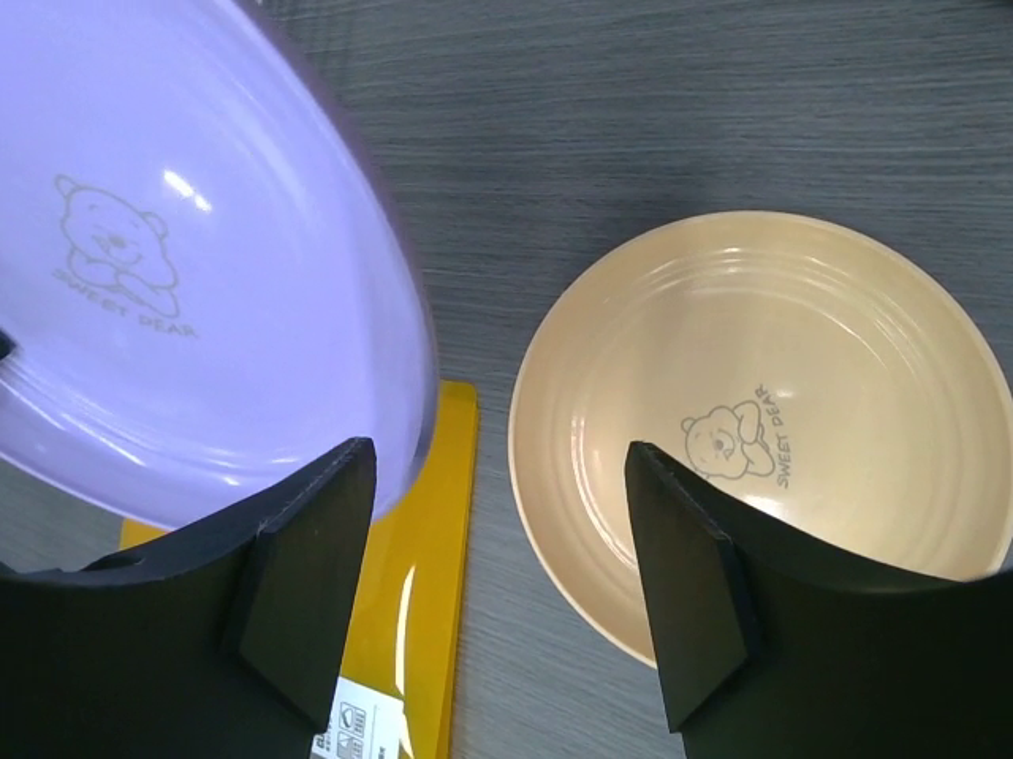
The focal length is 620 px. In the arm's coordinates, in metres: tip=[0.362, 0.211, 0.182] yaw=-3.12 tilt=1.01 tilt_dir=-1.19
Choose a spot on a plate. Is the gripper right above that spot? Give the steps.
Plate: at (785, 354)
Going straight down, the gripper lands at: (670, 431)
Offset right in the image ≈ 0.052 m
Offset up in the image ≈ 0.034 m
Image right, in the arm's axes = (cos(yaw), sin(yaw)) = (cos(-3.12), sin(-3.12)) = (-1.000, -0.022)
Image up, in the arm's axes = (-sin(yaw), cos(yaw)) = (0.022, -1.000)
Move = offset right × image right + offset up × image up = 0.052 × (-1.000, -0.022) + 0.034 × (0.022, -1.000) = (-0.051, -0.035) m
New position = tip + move = (0.362, 0.211) + (-0.051, -0.035) = (0.311, 0.176) m
Distance to move = √((-0.051)² + (-0.035)²) = 0.062 m
Lined up (within 0.02 m)? 0.062 ≥ 0.02, so no
